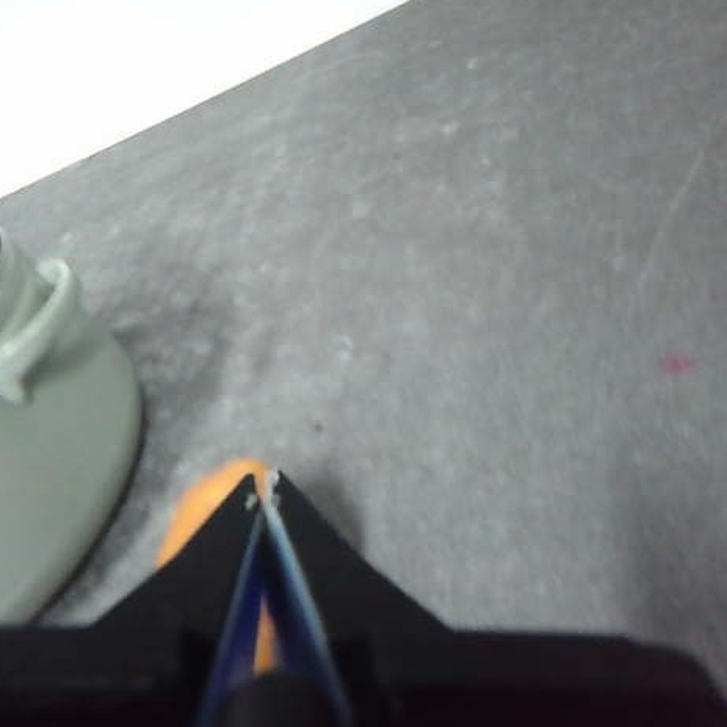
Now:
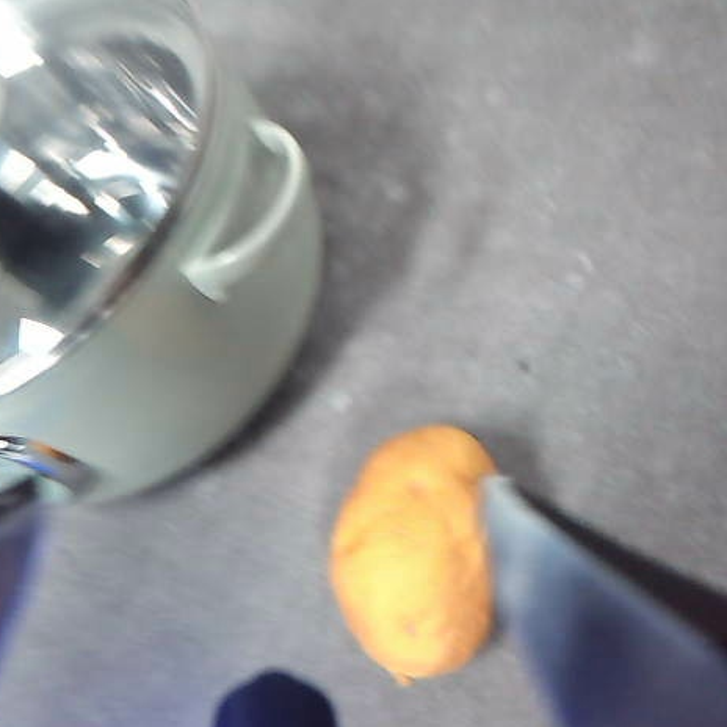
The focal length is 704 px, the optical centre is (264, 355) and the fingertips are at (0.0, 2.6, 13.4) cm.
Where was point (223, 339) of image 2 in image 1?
[32, 442]
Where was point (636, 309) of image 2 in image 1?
[390, 357]
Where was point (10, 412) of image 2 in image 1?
out of view
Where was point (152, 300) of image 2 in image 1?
out of view
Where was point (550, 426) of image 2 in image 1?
[347, 463]
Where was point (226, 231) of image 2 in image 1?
[9, 335]
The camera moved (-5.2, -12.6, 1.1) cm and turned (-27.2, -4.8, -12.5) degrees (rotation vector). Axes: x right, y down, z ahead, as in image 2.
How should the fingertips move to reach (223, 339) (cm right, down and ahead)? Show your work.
Same point in image 1: (32, 442)
Lens distortion: small
Without the rotation = (32, 442) rotated by (27.2, 4.8, 12.5) degrees = (106, 51)
Disparity in y = 51 - 339 = -288 px
Pixels from centre = 51 - 355 = -304 px
Depth = (focal length * move down - pixels from centre * move ahead) / disparity = (704 * (-12.6) - (-304) * 1.1) / (-288) = (-8870.4 - (-334.4)) / (-288) = -8536 / (-288) = 29.6 cm
Right of the camera = (x - centre x) * depth / focal length = (223 - 264) * 29.6 / 704 = -1.7 cm
Down from the camera = (y - centre y) * depth / focal length = (339 - 355) * 29.6 / 704 = -0.7 cm
From the fingertips = (right, down, depth) - fingertips = (-1.7, -0.7, 29.6) - (0.0, 2.6, 13.4) = (-1.7, -3.3, 16.2) cm
Between the fingers? no
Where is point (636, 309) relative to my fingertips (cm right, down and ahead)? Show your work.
Same point in image 1: (390, 357)
Lens distortion: small
Without the rotation = (390, 357) rotated by (27.2, 4.8, 12.5) degrees = (507, 35)
Disparity in y = 35 - 309 = -274 px
Pixels from centre = 35 - 355 = -320 px
Depth = (focal length * move down - pixels from centre * move ahead) / disparity = (704 * (-12.6) - (-320) * 1.1) / (-274) = (-8870.4 - (-352)) / (-274) = -8518.4 / (-274) = 31.1 cm
Right of the camera = (x - centre x) * depth / focal length = (636 - 264) * 31.1 / 704 = 16.4 cm
Down from the camera = (y - centre y) * depth / focal length = (309 - 355) * 31.1 / 704 = -2.0 cm
From the fingertips = (right, down, depth) - fingertips = (16.4, -2.0, 31.1) - (0.0, 2.6, 13.4) = (16.4, -4.6, 17.7) cm
Between the fingers? no
